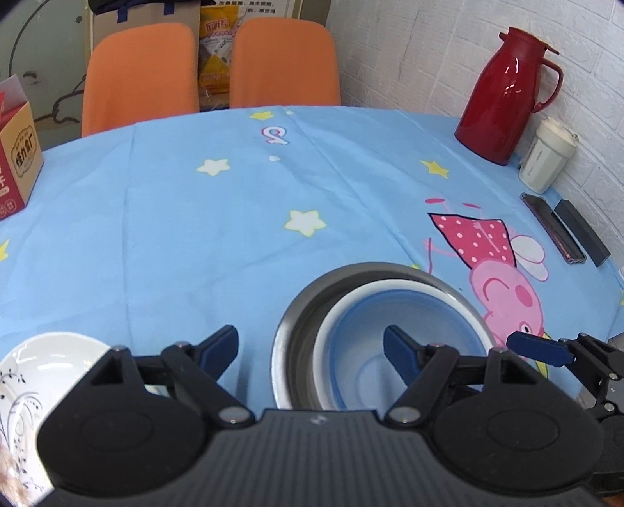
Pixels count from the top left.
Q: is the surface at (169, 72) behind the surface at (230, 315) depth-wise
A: Yes.
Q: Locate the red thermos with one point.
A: (503, 93)
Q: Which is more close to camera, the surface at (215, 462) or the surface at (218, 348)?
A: The surface at (215, 462).
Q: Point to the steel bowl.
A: (312, 300)
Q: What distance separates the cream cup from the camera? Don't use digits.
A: Forty centimetres.
